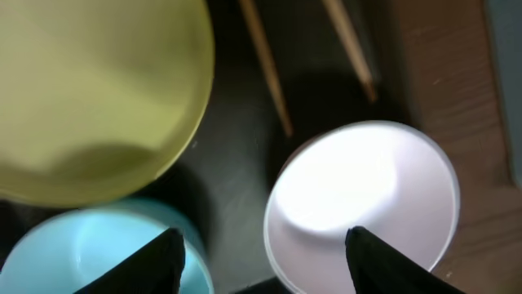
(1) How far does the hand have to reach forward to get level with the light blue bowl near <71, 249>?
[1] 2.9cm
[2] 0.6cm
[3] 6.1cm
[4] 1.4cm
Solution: [3] 6.1cm
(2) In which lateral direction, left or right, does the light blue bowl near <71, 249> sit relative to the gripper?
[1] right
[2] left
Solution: [2] left
